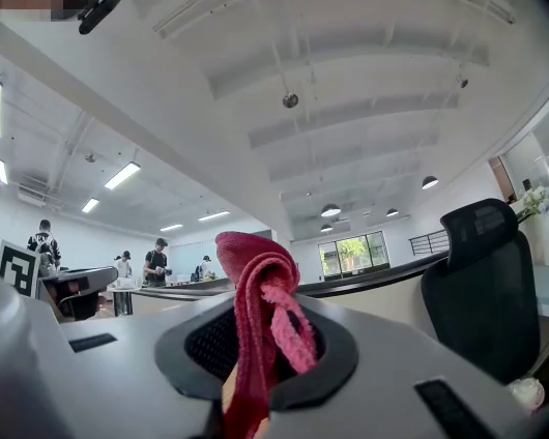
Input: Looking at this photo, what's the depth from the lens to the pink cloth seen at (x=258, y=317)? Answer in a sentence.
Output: Seen from the camera, the pink cloth seen at (x=258, y=317) lies at a depth of 8.0 centimeters.
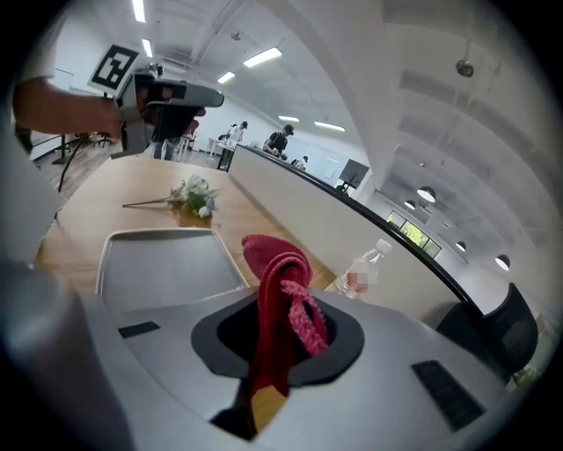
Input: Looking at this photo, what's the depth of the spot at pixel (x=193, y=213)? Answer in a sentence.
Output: Seen from the camera, the spot at pixel (x=193, y=213) lies at a depth of 40.4 centimeters.
